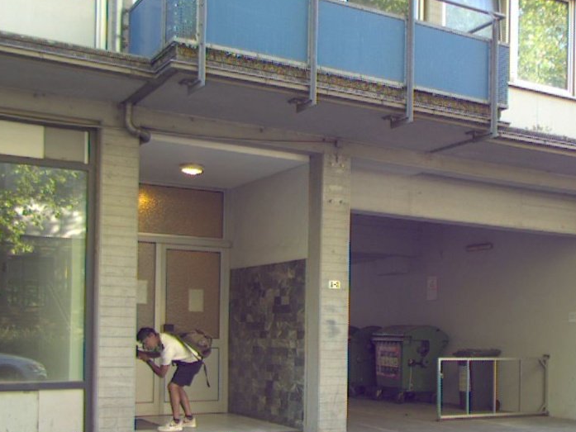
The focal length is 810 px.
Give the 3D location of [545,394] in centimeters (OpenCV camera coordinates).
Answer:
(430, 285, 1319)

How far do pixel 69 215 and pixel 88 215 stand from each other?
2.09 ft

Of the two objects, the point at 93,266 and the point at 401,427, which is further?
the point at 401,427

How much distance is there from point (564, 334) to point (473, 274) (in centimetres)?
242

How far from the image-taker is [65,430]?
7.94 meters

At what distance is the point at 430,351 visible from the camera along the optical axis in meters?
15.2

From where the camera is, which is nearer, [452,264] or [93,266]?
[93,266]

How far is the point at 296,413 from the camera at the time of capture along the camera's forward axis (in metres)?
9.55

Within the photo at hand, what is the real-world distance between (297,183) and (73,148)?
2.72m

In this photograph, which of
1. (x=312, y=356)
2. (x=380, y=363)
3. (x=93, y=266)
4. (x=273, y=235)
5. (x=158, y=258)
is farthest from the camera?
(x=380, y=363)

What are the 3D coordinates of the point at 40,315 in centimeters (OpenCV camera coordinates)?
(-296, 115, 978)

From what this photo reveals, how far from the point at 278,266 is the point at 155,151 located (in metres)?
2.00

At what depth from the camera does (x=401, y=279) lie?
17.0 meters

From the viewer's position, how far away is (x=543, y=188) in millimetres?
12121

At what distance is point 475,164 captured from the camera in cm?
1071

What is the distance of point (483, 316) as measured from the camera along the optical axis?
48.2 feet

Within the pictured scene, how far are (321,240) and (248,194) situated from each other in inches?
74.9

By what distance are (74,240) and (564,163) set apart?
21.4ft

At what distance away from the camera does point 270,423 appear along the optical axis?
31.5 ft

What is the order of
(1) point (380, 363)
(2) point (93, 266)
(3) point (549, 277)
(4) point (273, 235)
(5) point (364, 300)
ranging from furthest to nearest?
(5) point (364, 300) → (1) point (380, 363) → (3) point (549, 277) → (4) point (273, 235) → (2) point (93, 266)

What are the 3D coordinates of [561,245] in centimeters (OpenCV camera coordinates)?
(448, 47, 1321)

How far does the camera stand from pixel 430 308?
632 inches

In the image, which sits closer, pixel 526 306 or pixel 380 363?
pixel 526 306
